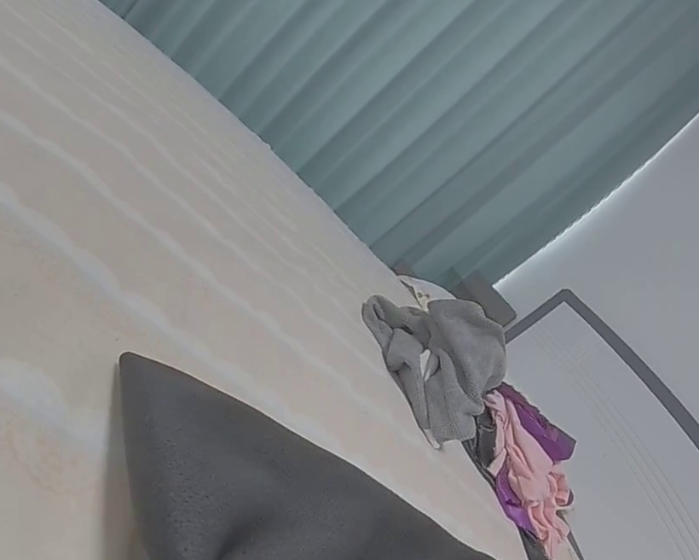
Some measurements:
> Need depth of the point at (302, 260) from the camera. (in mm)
About 502 mm.
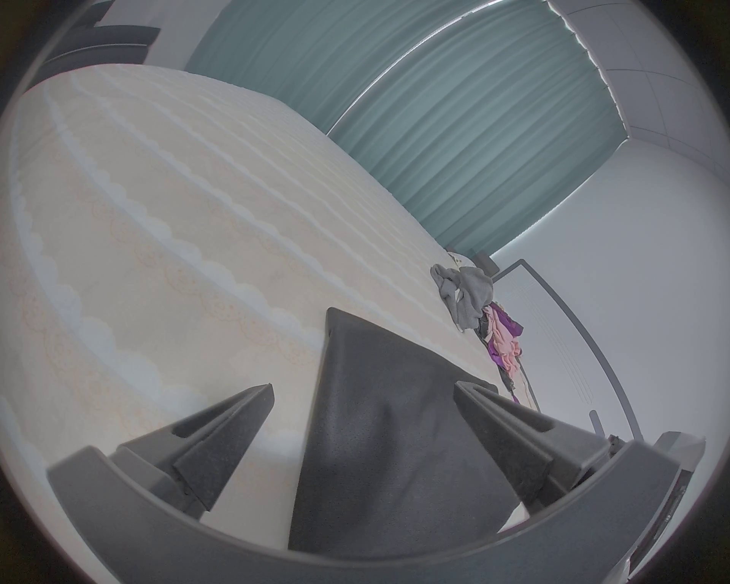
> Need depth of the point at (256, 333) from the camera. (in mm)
About 115 mm.
